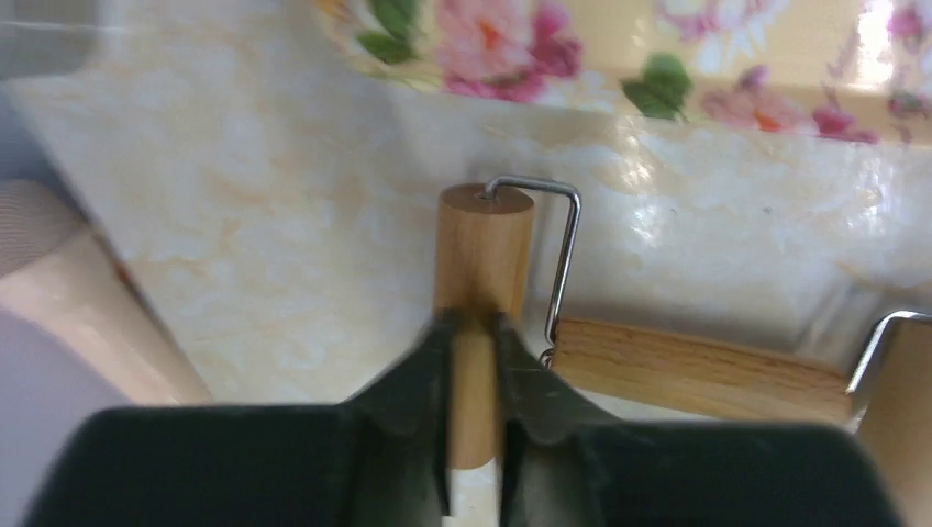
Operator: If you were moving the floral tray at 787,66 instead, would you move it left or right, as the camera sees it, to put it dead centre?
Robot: Left.
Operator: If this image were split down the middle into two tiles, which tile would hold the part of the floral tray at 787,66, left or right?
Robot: Right.
